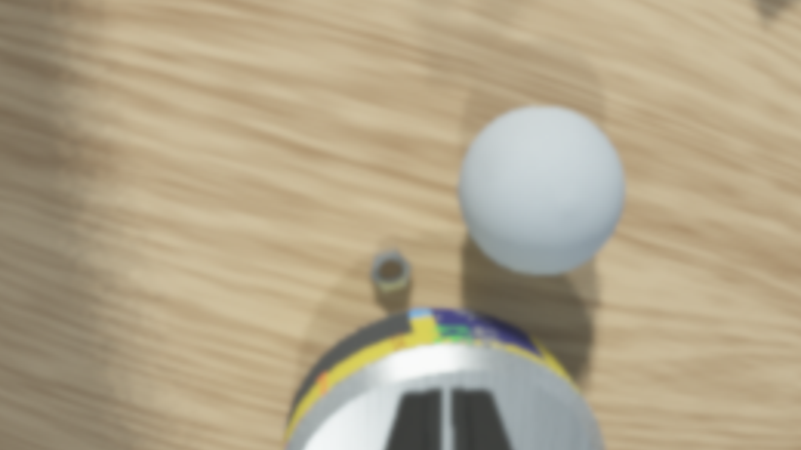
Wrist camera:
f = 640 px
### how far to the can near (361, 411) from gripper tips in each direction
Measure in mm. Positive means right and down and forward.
(-18, 32, 33)

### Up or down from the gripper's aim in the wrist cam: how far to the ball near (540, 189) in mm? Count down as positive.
-17

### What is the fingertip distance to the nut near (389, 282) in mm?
73

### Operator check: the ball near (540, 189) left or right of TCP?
right

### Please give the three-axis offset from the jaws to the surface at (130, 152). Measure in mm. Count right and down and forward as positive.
(-82, -16, 72)

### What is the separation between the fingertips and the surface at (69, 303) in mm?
124

